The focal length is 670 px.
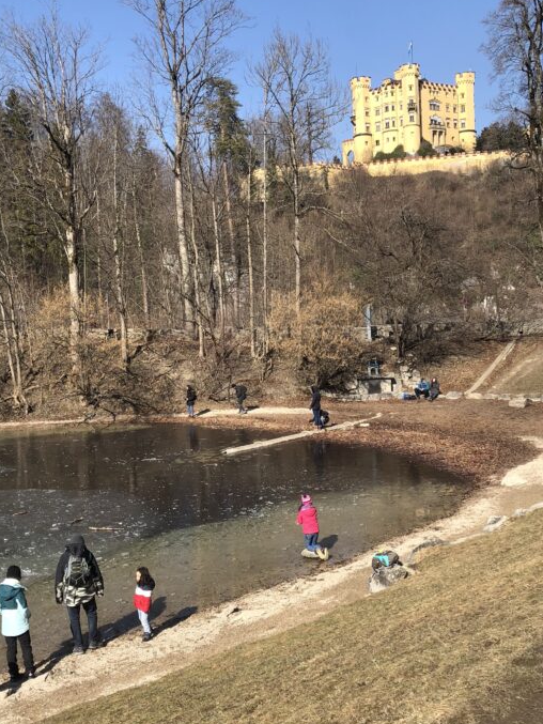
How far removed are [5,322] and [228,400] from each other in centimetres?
1392

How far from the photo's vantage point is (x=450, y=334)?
1717 inches

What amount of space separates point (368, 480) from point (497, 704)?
15.3 metres

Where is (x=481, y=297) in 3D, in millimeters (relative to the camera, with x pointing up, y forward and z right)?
(4681, 48902, 15450)

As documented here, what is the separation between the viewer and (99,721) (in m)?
7.30

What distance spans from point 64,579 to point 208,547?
5035mm

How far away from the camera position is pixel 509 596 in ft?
26.9

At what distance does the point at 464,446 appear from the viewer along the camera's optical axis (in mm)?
23784

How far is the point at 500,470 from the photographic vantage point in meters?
20.1

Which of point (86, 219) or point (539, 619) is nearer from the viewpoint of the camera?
point (539, 619)

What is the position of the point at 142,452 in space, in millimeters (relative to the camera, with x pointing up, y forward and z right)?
(-3707, 27019, -5223)

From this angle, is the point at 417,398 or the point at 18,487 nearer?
the point at 18,487

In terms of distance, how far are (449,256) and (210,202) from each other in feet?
64.9

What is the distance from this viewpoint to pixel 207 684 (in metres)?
7.80

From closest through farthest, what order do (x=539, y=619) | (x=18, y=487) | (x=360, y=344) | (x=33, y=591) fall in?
(x=539, y=619) → (x=33, y=591) → (x=18, y=487) → (x=360, y=344)

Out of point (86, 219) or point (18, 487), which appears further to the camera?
point (86, 219)

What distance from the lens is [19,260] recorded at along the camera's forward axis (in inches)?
2172

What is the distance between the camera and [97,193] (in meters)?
45.0

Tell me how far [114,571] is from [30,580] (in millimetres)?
1733

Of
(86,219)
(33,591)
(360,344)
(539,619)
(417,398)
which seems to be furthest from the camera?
(86,219)

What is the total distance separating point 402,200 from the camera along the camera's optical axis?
213ft

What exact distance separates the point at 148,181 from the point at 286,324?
79.2 ft

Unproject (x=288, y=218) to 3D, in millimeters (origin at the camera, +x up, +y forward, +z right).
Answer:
(12812, 60560, 1517)
